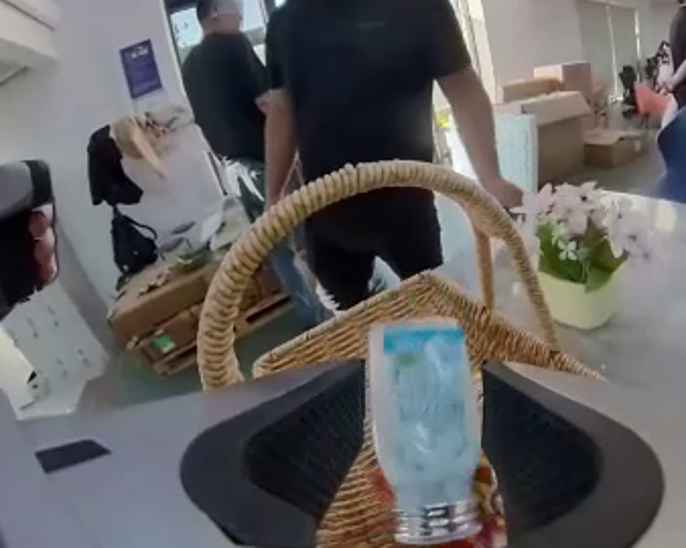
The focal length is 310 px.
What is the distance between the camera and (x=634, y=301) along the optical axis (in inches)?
13.59

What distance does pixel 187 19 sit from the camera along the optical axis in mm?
2276

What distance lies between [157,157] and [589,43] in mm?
6419

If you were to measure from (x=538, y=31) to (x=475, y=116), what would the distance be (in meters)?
4.376

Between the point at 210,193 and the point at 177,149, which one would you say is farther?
the point at 210,193

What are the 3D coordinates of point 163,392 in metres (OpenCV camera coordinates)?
(-1.083, 0.721, 1.804)

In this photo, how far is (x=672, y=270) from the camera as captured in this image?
33.8 centimetres

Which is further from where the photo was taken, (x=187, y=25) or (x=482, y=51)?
(x=482, y=51)

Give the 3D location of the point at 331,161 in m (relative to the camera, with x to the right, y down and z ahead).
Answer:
(-0.036, -0.277, 0.742)

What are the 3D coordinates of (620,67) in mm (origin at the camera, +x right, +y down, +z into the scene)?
(5374, -4012, 3575)

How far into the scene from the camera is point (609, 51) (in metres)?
3.396

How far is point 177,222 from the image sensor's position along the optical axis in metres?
2.724

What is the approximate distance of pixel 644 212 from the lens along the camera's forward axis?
48.1 cm

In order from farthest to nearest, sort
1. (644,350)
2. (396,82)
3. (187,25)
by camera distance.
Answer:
(187,25) > (396,82) > (644,350)

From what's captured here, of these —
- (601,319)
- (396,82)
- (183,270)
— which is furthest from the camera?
(183,270)

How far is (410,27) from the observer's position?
0.520 metres

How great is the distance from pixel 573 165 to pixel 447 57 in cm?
262.7

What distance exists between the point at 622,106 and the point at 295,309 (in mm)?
6632

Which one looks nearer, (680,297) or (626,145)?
(680,297)

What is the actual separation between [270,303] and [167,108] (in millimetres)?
1743

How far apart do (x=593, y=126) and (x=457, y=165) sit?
5.494 ft

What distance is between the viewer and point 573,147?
215.0cm

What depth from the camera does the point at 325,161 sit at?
2.462 feet
